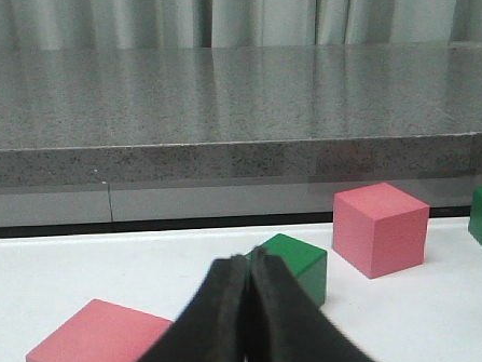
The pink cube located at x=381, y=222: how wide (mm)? about 83 mm
